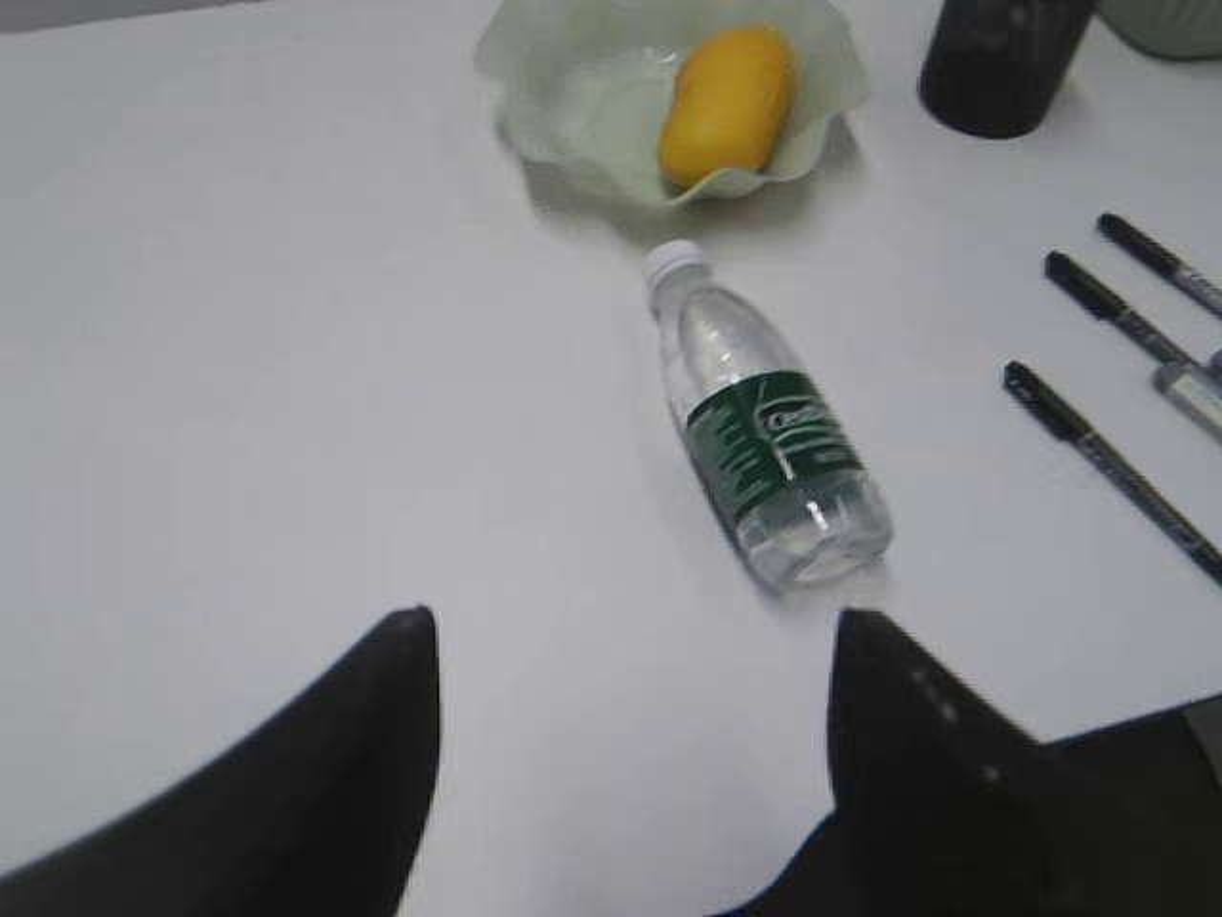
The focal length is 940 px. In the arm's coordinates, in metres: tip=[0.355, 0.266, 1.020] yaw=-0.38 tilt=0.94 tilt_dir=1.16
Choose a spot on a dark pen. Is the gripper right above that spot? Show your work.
Dark pen: at (1062, 421)
Spot straight below the gripper: (587, 899)
Offset right in the picture ≈ 0.217 m
Offset up in the picture ≈ 0.202 m
Picture right, in the arm's axes = (cos(yaw), sin(yaw)) = (cos(-0.38), sin(-0.38)) = (0.929, -0.371)
Picture up, in the arm's axes = (-sin(yaw), cos(yaw)) = (0.371, 0.929)
Move = offset right * picture right + offset up * picture up = 0.217 * (0.929, -0.371) + 0.202 * (0.371, 0.929) = (0.277, 0.107) m
Target = tip + move = (0.355, 0.266) + (0.277, 0.107) = (0.632, 0.373) m
Distance to move = sqrt(0.277^2 + 0.107^2) = 0.297 m
Lined up (within 0.02 m)? 0.297 >= 0.02, so no
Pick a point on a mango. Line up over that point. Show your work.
Mango: at (732, 104)
Spot straight below the gripper: (587, 899)
Offset right in the picture ≈ 0.066 m
Offset up in the picture ≈ 0.368 m
Picture right, in the arm's axes = (cos(yaw), sin(yaw)) = (cos(-0.38), sin(-0.38)) = (0.929, -0.371)
Picture up, in the arm's axes = (-sin(yaw), cos(yaw)) = (0.371, 0.929)
Move = offset right * picture right + offset up * picture up = 0.066 * (0.929, -0.371) + 0.368 * (0.371, 0.929) = (0.198, 0.317) m
Target = tip + move = (0.355, 0.266) + (0.198, 0.317) = (0.553, 0.583) m
Distance to move = sqrt(0.198^2 + 0.317^2) = 0.374 m
Already lined up (within 0.02 m)? 0.374 >= 0.02, so no
